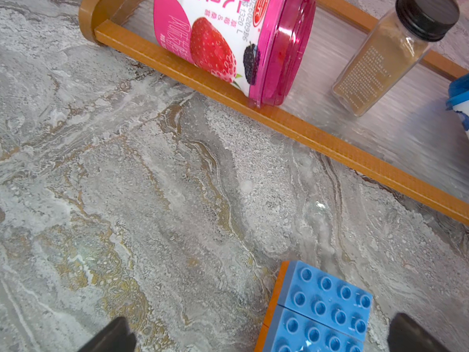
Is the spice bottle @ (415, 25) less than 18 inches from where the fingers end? Yep.
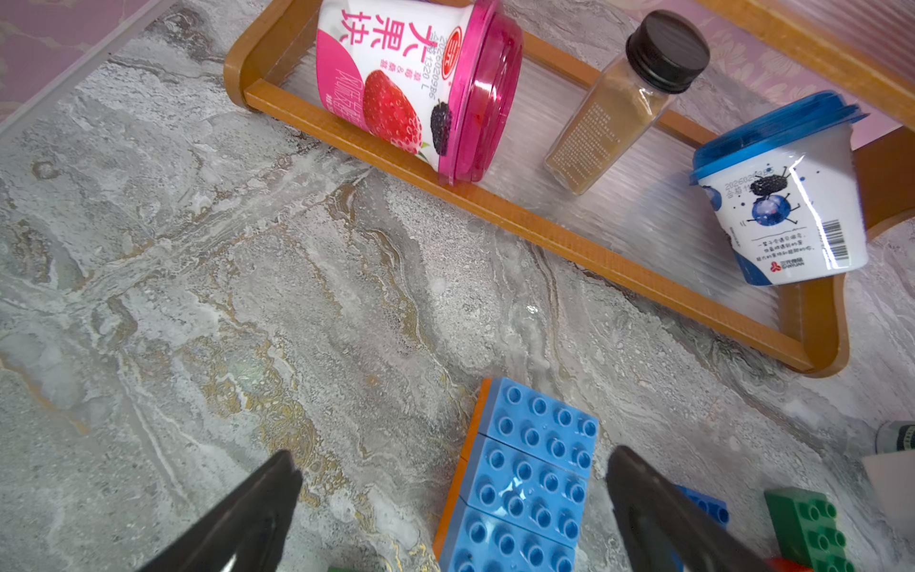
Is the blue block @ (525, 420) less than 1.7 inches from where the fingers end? Nope.
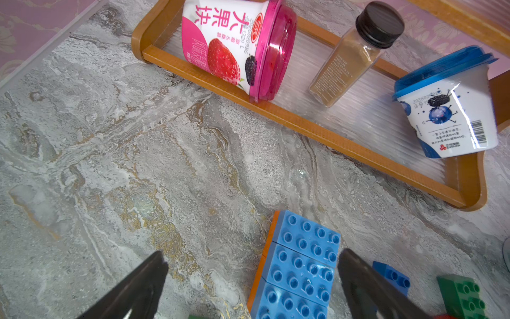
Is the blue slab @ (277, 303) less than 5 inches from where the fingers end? Yep.
